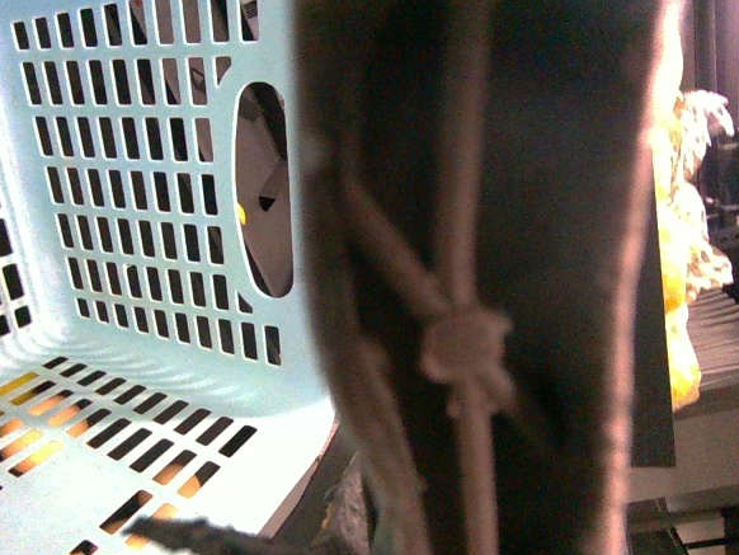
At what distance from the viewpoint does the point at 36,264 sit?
0.974 feet

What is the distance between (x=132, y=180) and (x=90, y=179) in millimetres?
57

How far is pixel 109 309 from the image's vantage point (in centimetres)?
30.4

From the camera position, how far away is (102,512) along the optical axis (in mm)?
210

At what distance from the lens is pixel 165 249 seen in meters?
0.279

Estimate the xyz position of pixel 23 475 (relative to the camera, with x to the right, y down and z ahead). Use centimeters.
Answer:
(-16.1, 9.2, 22.7)

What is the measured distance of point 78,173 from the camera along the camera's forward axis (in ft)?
0.970

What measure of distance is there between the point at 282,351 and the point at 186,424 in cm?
6.1

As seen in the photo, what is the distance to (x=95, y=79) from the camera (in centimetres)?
25.8

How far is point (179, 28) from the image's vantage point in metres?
0.232

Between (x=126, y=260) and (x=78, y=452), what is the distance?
0.107 m

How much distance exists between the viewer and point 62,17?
25.1cm

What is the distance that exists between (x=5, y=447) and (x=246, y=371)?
0.398 ft

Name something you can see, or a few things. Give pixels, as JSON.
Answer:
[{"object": "pale band", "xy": [464, 352]}, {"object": "brown handle", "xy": [546, 233]}]

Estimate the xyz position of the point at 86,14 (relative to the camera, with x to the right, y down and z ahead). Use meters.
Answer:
(-0.140, -0.130, 0.249)
